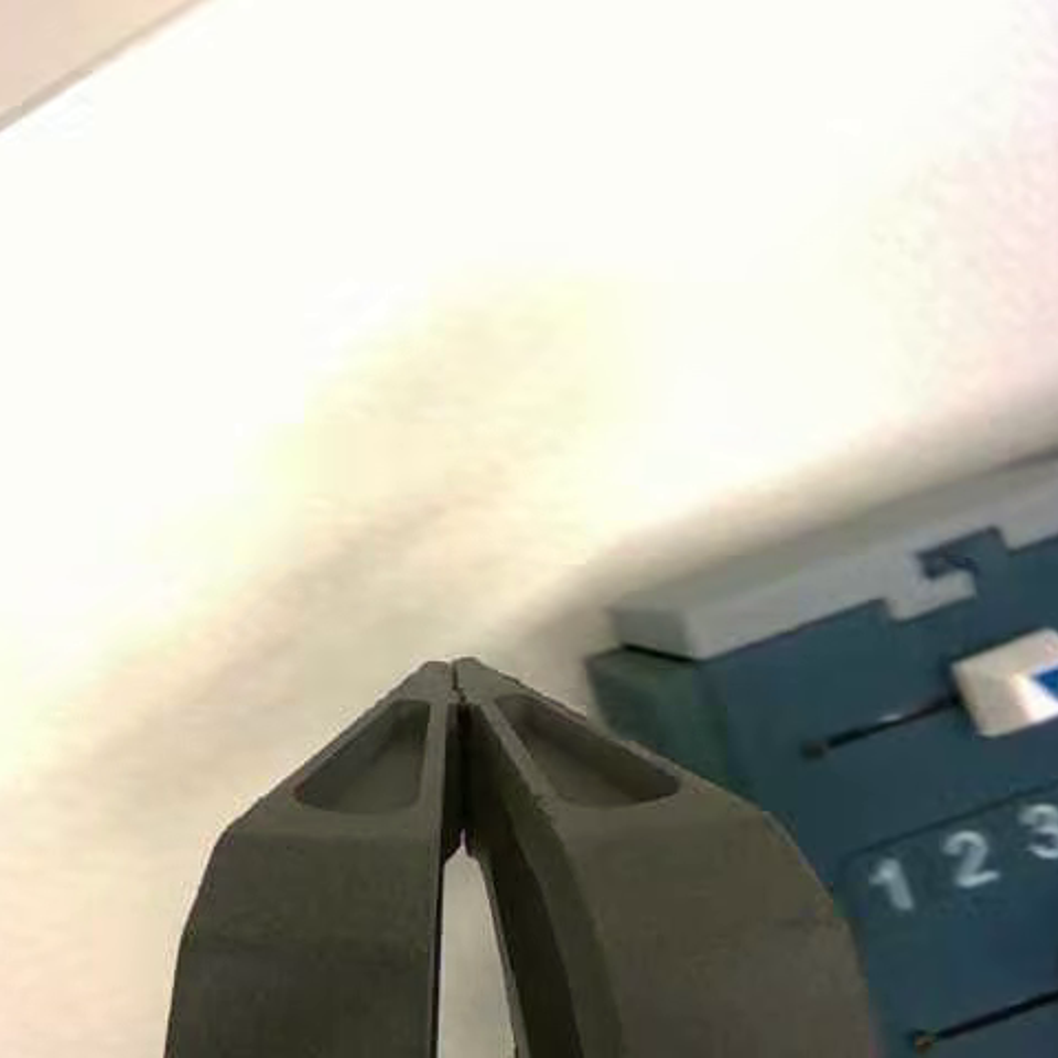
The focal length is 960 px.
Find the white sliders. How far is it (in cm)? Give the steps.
Pixel: (1039, 682)
Endpoints: (1014, 641), (1043, 722)
Apparent size = √((1043 − 1014)² + (722 − 641)²) = 86 px
True size ≈ 1.5 cm
Depth = focal length × true size / apparent size = 960 × 1.5 / 86 = 16.7 cm
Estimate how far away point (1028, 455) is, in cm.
26.5
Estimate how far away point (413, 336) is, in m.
0.274
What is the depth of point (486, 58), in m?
0.280
